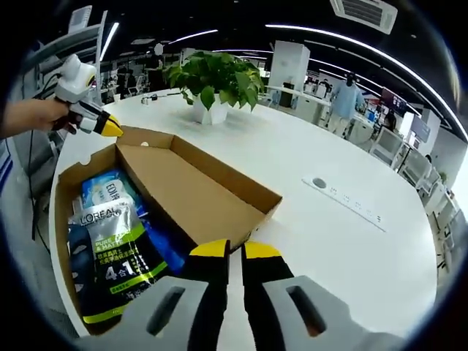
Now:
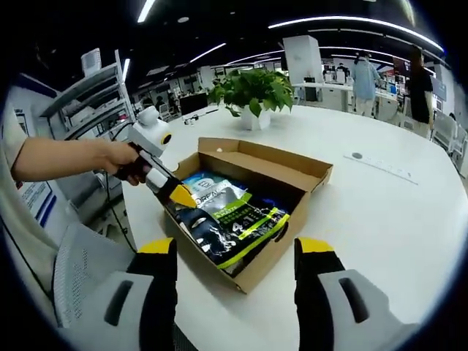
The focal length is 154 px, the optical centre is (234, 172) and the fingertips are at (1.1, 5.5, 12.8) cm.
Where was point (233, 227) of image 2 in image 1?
[107, 273]
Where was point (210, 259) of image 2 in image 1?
[77, 305]
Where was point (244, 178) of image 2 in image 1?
[147, 197]
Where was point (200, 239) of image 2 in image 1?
[75, 273]
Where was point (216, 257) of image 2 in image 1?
[83, 306]
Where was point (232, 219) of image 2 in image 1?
[111, 259]
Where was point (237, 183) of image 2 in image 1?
[139, 201]
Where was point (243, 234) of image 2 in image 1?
[115, 287]
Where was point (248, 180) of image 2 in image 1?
[150, 202]
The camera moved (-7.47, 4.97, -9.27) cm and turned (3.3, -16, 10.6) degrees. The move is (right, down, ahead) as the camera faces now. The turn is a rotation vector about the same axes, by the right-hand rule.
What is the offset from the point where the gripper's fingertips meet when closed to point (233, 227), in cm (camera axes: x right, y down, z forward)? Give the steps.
Same point in image 1: (107, 273)
Lens distortion: too large to triangulate
Depth by eye ≈ 20.1 cm
Right of the camera ≈ -0.2 cm
Down from the camera ≈ 7.4 cm
From the fingertips = (right, down, depth) − fingertips = (-0.2, 7.4, 20.1) − (1.1, 5.5, 12.8) = (-1.3, 1.9, 7.3) cm
Between the fingers? no
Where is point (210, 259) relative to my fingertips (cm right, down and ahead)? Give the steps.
Same point in image 1: (77, 305)
Lens distortion: too large to triangulate
Depth by eye ≈ 15.5 cm
Right of the camera ≈ -2.8 cm
Down from the camera ≈ 10.0 cm
From the fingertips = (right, down, depth) − fingertips = (-2.8, 10.0, 15.5) − (1.1, 5.5, 12.8) = (-3.9, 4.5, 2.7) cm
Between the fingers? no
